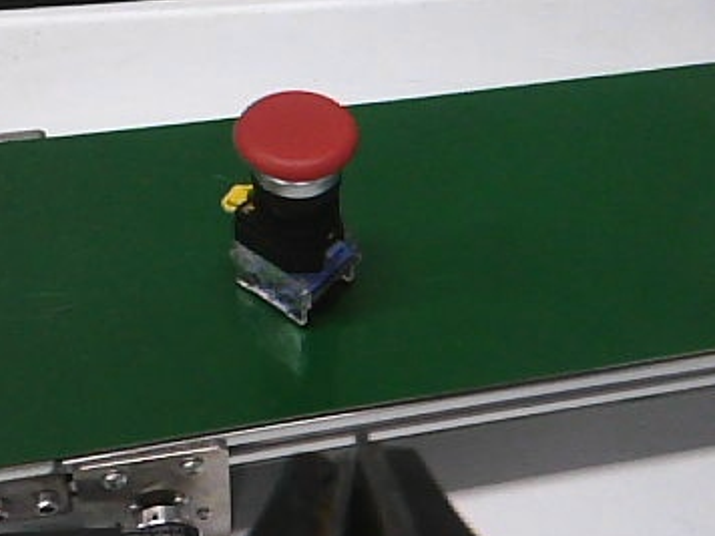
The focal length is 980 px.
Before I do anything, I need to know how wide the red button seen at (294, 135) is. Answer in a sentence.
It's about 37 mm across.
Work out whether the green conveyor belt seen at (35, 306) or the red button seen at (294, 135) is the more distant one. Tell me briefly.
Farther: the green conveyor belt
